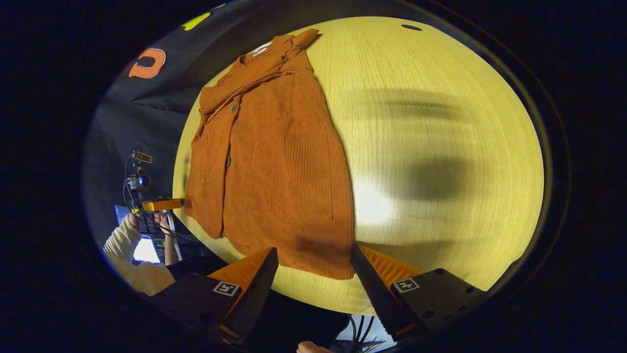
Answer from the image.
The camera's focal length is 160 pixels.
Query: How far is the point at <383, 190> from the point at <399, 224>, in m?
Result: Straight-line distance, the point at <383, 190> to the point at <399, 224>: 0.042 m.
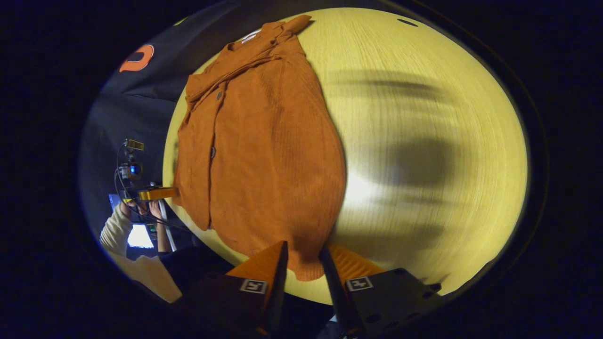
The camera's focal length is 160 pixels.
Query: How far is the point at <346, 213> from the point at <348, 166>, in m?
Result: Straight-line distance, the point at <346, 213> to the point at <348, 166>: 0.050 m.
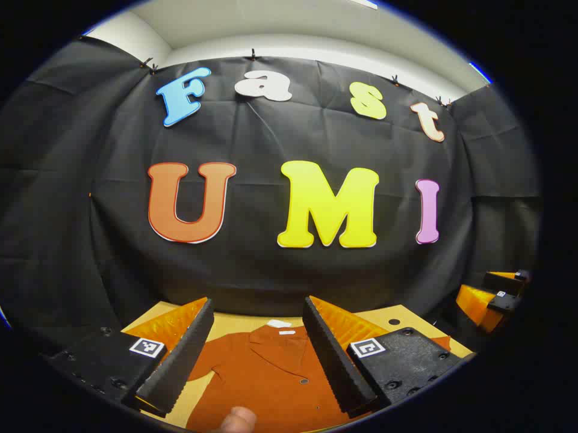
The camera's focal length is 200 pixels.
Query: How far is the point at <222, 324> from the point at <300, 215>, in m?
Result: Straight-line distance, the point at <222, 324> to the point at <300, 215>: 0.503 m.
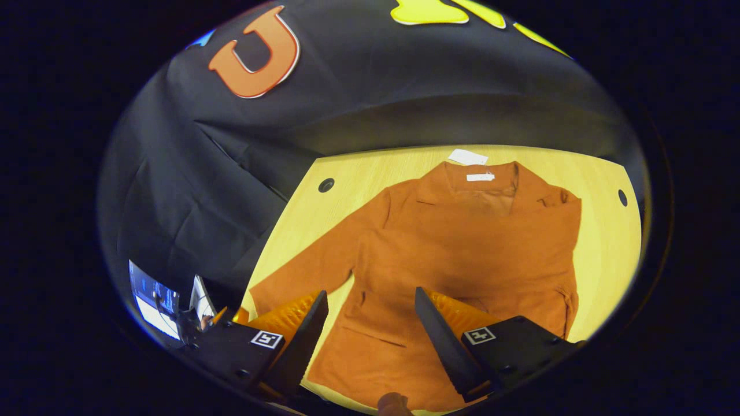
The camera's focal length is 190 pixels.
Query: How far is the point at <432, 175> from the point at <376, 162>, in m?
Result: Straight-line distance, the point at <432, 175> to the point at <376, 162>: 0.197 m.
